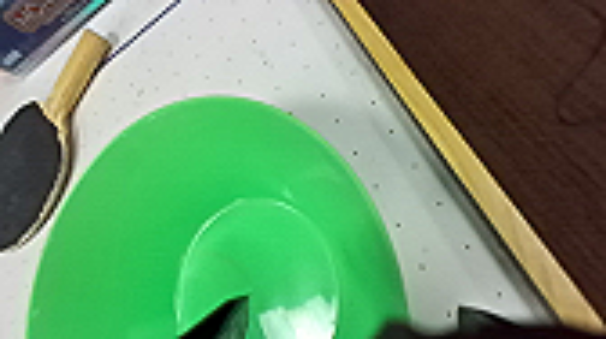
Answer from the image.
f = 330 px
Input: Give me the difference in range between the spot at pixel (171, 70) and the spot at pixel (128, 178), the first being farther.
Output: approximately 9.2 cm
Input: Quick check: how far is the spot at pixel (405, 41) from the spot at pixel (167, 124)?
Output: approximately 100.9 cm
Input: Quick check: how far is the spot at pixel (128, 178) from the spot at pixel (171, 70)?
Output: approximately 13.0 cm
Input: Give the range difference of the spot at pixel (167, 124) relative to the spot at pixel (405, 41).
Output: approximately -84.7 cm
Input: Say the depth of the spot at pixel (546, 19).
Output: approximately 86.4 cm
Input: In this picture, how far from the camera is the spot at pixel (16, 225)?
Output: approximately 30.8 cm
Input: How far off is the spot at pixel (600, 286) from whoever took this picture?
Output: approximately 70.5 cm
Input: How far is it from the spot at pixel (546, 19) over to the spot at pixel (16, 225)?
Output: approximately 116.5 cm
